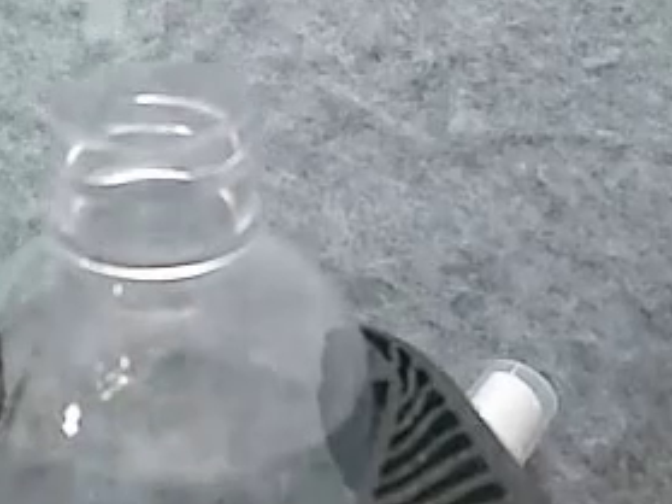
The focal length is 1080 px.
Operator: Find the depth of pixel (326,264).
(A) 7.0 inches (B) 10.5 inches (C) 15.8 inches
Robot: B
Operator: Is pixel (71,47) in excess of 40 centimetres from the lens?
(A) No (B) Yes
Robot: A
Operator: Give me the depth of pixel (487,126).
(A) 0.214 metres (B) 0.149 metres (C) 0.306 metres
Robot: C
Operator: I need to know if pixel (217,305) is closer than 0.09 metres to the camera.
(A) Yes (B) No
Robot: B
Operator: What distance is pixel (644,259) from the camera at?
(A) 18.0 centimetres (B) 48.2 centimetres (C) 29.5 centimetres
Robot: C
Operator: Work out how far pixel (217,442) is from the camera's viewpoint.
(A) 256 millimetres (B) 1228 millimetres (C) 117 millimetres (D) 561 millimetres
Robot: C
